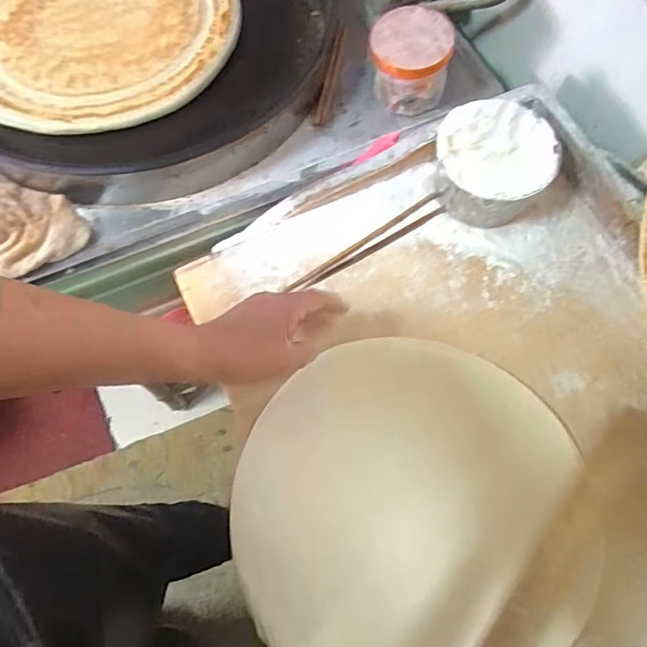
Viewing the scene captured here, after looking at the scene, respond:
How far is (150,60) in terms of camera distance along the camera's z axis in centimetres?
66.2

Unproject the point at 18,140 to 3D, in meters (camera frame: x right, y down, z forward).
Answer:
(-0.389, -0.233, 0.651)

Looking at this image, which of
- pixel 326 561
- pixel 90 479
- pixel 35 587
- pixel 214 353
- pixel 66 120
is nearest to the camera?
pixel 214 353

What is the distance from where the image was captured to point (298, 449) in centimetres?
49.0

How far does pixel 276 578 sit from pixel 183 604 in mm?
882

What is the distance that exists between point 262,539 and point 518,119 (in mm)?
514

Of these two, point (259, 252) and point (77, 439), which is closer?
point (259, 252)

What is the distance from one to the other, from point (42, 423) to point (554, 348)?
48.05 inches

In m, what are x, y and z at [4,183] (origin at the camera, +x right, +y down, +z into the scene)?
(-0.386, -0.169, 0.619)

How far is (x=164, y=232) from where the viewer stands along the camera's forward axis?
0.611m

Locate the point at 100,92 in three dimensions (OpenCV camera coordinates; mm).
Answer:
(-279, -289, 638)

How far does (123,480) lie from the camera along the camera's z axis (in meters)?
1.261

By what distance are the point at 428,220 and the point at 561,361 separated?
0.714 ft

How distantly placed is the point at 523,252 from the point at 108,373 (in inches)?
18.43

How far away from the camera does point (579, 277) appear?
0.586 metres

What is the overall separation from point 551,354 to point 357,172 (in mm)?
303

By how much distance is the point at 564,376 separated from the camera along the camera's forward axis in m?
0.549

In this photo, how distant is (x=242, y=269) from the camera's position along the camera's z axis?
0.588m

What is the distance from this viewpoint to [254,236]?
1.991 feet

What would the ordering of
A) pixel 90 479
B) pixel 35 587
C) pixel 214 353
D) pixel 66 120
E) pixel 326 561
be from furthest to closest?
1. pixel 90 479
2. pixel 66 120
3. pixel 35 587
4. pixel 326 561
5. pixel 214 353

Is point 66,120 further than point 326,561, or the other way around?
point 66,120

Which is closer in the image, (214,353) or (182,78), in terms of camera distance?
(214,353)

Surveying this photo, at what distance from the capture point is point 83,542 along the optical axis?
610mm
